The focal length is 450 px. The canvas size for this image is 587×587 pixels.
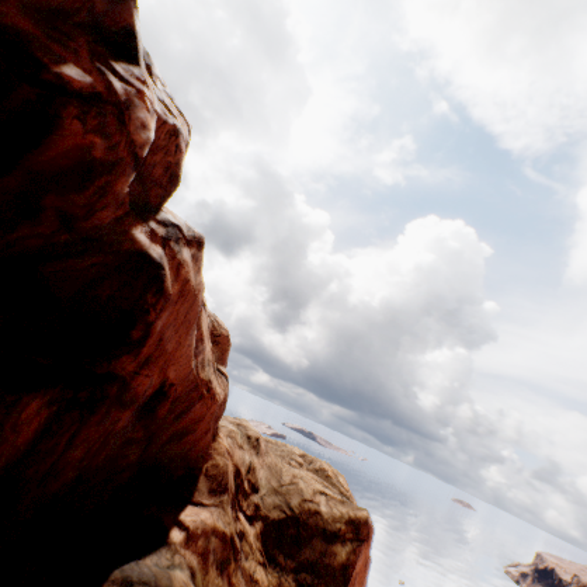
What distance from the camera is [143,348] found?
27.0 feet

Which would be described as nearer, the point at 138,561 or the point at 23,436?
the point at 23,436

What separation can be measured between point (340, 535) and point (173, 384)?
27.7ft

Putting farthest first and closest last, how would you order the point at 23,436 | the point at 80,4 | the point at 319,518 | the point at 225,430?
the point at 225,430 > the point at 319,518 > the point at 80,4 > the point at 23,436

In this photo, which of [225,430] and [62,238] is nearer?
[62,238]

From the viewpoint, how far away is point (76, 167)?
21.1 feet

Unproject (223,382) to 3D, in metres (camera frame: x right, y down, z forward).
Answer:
(-2.36, 3.03, 14.73)

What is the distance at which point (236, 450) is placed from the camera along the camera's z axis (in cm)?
1490

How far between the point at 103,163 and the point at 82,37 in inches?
72.6

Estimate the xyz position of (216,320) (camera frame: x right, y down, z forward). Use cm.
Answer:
(-293, 109, 1676)

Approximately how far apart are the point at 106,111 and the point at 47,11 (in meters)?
1.37

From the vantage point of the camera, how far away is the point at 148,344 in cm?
828

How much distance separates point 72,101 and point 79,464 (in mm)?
6174

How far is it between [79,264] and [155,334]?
1.97 m

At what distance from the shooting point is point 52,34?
6211 mm

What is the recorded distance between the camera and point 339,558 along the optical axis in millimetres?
13648

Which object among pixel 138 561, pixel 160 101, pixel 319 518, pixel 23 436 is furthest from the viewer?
pixel 319 518

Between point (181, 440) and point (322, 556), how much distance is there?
20.4 feet

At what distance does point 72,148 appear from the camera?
20.0 feet

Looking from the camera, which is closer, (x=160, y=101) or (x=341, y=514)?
(x=160, y=101)

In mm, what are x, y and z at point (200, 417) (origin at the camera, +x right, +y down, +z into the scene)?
(-2428, 3230, 11230)

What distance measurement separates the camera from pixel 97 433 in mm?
7787

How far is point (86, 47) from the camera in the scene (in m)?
6.80
